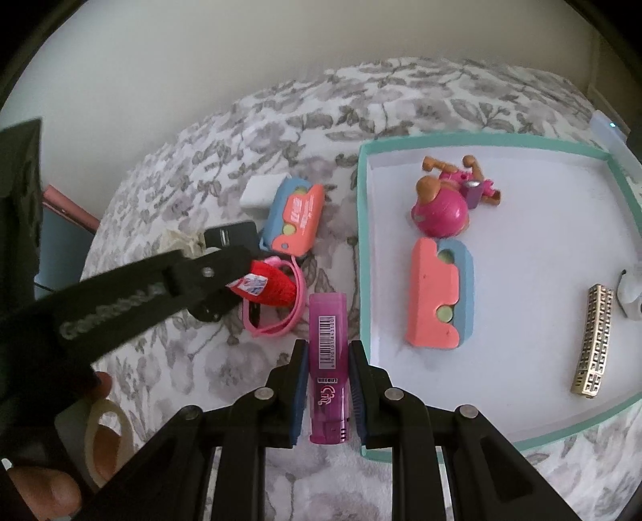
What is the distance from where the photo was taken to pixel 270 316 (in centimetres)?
20.2

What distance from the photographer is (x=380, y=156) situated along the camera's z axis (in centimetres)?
19.6

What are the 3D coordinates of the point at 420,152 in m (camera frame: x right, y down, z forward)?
(0.084, -0.115, 0.186)

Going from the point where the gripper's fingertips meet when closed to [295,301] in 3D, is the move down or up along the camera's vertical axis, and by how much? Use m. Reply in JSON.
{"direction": "up", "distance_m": 0.022}

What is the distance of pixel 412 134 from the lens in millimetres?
212

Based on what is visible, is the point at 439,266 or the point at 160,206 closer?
the point at 439,266

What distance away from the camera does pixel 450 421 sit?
0.215ft

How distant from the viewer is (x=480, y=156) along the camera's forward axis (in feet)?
0.564

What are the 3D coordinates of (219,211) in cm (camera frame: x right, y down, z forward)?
(-13.0, -8.8, 27.5)

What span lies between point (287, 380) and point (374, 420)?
0.036 meters

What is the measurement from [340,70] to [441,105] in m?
0.221

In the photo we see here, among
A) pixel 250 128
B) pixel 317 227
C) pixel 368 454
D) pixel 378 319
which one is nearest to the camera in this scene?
pixel 368 454

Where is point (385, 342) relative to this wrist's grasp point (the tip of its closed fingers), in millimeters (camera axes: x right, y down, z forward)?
(40, 4, 33)

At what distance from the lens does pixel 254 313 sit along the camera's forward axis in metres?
0.195

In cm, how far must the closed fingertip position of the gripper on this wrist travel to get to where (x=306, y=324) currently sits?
6.2

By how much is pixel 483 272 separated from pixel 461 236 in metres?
0.032

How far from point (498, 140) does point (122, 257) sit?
1.958 ft

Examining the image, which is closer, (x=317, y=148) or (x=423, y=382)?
(x=423, y=382)

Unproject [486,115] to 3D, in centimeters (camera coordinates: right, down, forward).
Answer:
(18.3, -19.0, 18.5)

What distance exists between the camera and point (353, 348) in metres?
0.114

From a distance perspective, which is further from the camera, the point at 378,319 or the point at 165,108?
the point at 165,108

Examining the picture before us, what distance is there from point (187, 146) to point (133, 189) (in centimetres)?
23.5

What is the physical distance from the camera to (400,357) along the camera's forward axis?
0.508ft

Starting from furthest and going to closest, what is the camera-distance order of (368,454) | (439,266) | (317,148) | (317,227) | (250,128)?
(250,128) > (317,148) > (317,227) > (439,266) > (368,454)

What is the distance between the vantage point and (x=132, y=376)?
0.823 feet

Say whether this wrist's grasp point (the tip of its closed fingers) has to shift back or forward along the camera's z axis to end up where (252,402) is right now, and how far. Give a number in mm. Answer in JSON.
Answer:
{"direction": "back", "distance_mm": 54}

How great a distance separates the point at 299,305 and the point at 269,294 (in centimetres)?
2.5
